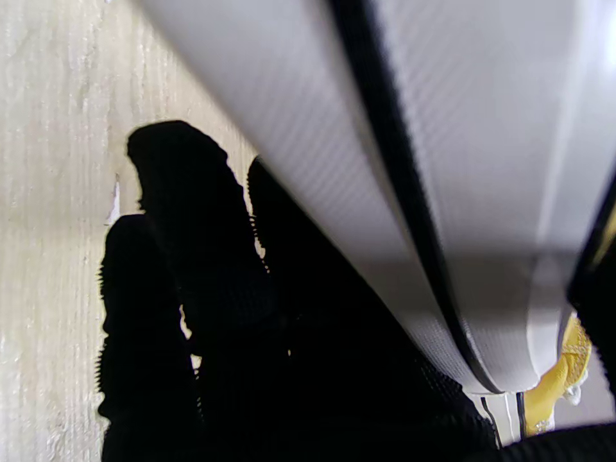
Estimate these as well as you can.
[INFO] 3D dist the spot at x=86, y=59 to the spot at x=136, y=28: 4.8 centimeters
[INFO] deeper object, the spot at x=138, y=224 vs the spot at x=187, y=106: the spot at x=187, y=106
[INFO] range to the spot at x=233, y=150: 30.6 centimeters
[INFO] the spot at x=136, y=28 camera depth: 23.1 centimeters
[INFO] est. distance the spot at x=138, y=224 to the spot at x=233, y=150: 21.7 centimeters
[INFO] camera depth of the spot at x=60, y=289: 17.8 centimeters
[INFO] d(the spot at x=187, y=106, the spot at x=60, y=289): 15.1 centimeters
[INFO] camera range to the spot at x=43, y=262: 17.2 centimeters
